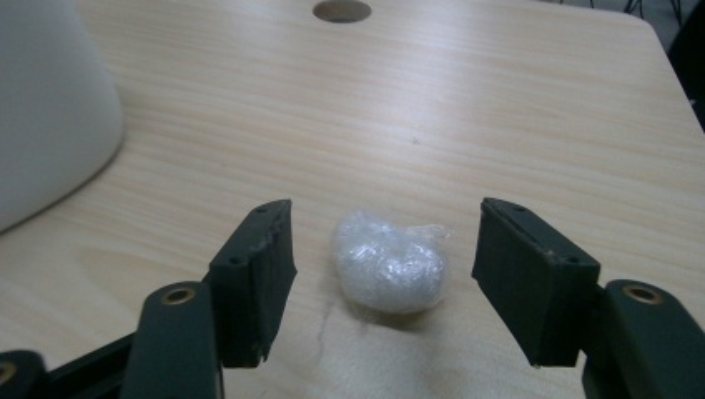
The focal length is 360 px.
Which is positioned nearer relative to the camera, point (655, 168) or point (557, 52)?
point (655, 168)

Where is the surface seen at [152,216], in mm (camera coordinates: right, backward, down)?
(-90, -162, 8)

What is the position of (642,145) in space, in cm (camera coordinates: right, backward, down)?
(16.3, -20.1, -3.0)

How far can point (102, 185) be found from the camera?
173 millimetres

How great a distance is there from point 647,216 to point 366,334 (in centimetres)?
14.6

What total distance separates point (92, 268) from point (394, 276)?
0.399 feet

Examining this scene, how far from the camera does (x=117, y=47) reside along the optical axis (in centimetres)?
25.3

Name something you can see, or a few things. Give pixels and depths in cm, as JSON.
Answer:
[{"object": "plastic wad", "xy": [391, 265], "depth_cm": 13.3}]

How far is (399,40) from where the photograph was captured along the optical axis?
26.8 centimetres

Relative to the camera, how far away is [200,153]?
0.188m

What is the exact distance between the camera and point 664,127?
212 mm

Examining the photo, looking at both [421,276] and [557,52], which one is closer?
[421,276]

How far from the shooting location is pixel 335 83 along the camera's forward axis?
23.1 cm

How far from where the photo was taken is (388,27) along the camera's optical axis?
281 millimetres

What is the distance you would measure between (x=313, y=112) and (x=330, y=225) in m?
0.081

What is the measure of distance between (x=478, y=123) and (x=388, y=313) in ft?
0.419

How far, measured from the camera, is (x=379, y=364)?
0.411 feet

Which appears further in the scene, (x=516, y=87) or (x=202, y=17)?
(x=202, y=17)
